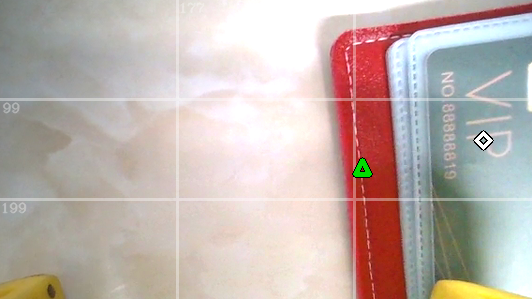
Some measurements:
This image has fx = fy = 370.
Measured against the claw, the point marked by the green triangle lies right.
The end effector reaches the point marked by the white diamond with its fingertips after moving 5.6 cm to the right, 3.9 cm up and 1.1 cm forward.
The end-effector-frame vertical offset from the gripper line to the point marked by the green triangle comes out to 3.1 cm up.
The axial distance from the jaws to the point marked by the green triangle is 1.2 cm.
